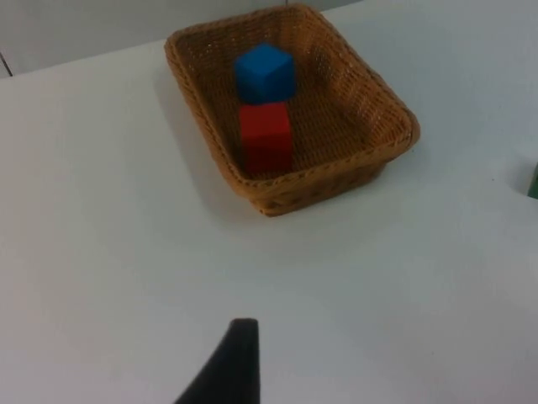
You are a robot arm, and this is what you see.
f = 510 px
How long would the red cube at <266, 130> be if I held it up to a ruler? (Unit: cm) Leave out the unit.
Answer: 6.9
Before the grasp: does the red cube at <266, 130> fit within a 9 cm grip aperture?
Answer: Yes
